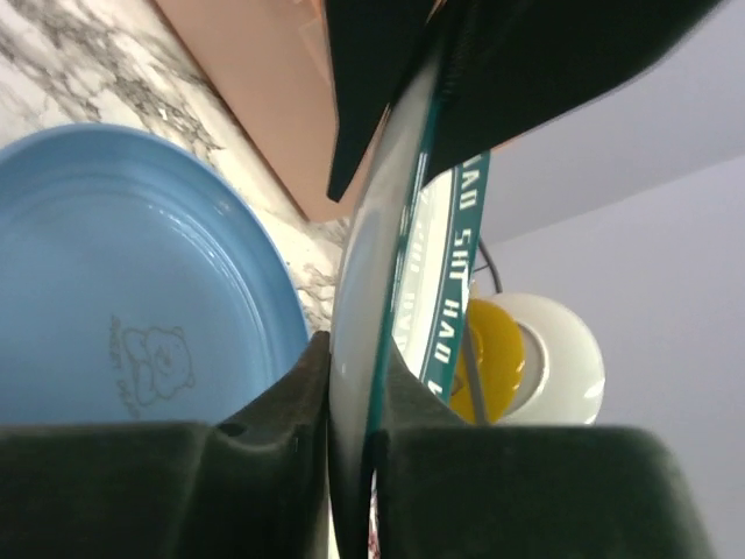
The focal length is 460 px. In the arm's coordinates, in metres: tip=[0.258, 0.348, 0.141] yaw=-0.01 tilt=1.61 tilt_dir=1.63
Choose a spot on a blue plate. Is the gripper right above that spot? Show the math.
Blue plate: pixel (151, 308)
Going straight down, the gripper lands at: (138, 421)
Gap right in the image ≈ -0.015 m (measured parallel to the ground, though from here the point appears right of the landing spot)
Gap up in the image ≈ 0.050 m
Image right, in the arm's axes = (cos(yaw), sin(yaw)) = (cos(-0.01), sin(-0.01)) = (1.000, -0.010)
Image up, in the arm's axes = (-sin(yaw), cos(yaw)) = (0.010, 1.000)
Move = gap right × image right + gap up × image up = -0.015 × (1.000, -0.010) + 0.050 × (0.010, 1.000) = (-0.014, 0.050) m
New position = tip + move = (0.258, 0.348) + (-0.014, 0.050) = (0.244, 0.398) m
Distance to move = √((-0.014)² + 0.050²) = 0.052 m
Lined up (within 0.02 m)? 0.052 ≥ 0.02, so no
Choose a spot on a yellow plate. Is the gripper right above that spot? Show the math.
Yellow plate: pixel (497, 340)
Going straight down, the gripper lands at: (138, 421)
Gap right in the image ≈ 0.236 m
Gap up in the image ≈ 0.158 m
Image right, in the arm's axes = (cos(yaw), sin(yaw)) = (cos(-0.01), sin(-0.01)) = (1.000, -0.010)
Image up, in the arm's axes = (-sin(yaw), cos(yaw)) = (0.010, 1.000)
Move = gap right × image right + gap up × image up = 0.236 × (1.000, -0.010) + 0.158 × (0.010, 1.000) = (0.238, 0.156) m
New position = tip + move = (0.258, 0.348) + (0.238, 0.156) = (0.496, 0.504) m
Distance to move = √(0.238² + 0.156²) = 0.285 m
Lined up (within 0.02 m)? 0.285 ≥ 0.02, so no
